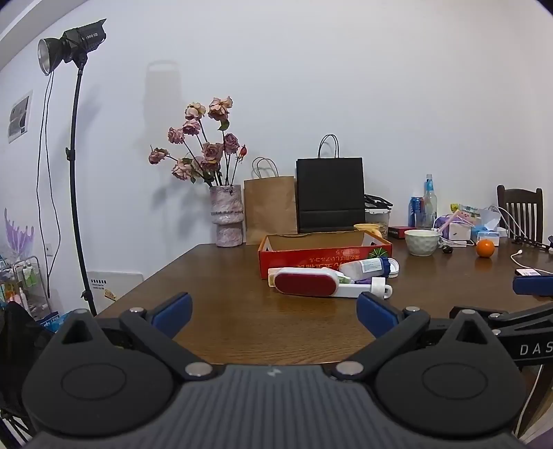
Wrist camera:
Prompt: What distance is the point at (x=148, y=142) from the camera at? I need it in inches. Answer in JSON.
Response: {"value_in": 42.0}

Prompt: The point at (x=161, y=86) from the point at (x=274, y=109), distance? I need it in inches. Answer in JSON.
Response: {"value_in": 22.5}

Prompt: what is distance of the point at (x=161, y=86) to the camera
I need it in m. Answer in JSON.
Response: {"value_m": 1.018}

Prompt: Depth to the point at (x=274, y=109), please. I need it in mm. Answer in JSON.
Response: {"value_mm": 1015}

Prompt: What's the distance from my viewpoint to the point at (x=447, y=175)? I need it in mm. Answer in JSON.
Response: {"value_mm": 1008}

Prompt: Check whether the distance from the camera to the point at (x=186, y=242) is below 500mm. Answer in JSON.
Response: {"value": false}

